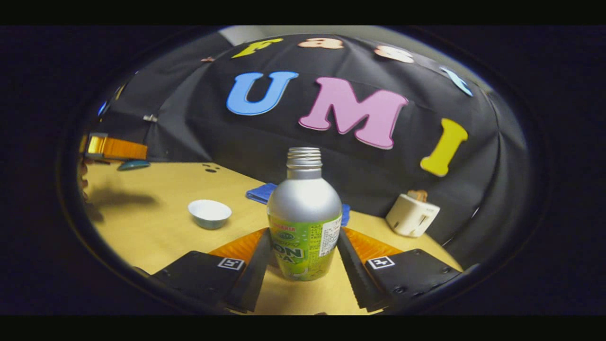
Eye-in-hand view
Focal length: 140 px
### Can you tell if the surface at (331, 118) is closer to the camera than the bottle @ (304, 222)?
no

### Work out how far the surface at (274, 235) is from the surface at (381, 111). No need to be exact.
approximately 55 centimetres

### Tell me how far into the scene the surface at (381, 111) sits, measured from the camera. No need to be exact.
approximately 40 centimetres

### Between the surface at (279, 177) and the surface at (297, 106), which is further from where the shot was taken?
the surface at (279, 177)

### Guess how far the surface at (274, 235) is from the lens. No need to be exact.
approximately 12 centimetres

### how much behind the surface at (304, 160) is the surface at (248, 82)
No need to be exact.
approximately 35 centimetres

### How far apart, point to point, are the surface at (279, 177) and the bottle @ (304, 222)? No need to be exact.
approximately 52 centimetres

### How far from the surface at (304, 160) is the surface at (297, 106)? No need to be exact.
approximately 48 centimetres

